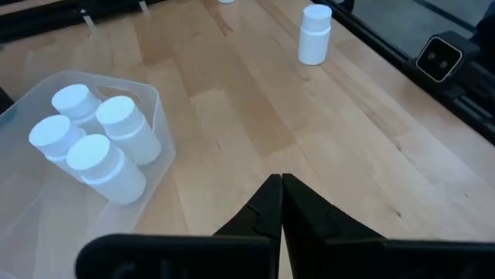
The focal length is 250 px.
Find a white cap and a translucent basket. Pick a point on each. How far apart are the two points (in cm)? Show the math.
White cap: at (317, 14), depth: about 31.3 cm
Translucent basket: at (56, 214), depth: about 25.4 cm
Offset across the image: about 36.8 cm
Depth offset = 31.3 - 25.4 = 5.9 cm
Straight-line distance = sqrt(offset across the image^2 + depth offset^2) = sqrt(36.8^2 + 5.9^2) = 37.3 cm
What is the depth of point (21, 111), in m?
0.345
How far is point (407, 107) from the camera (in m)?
0.305
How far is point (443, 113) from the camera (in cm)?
29.6
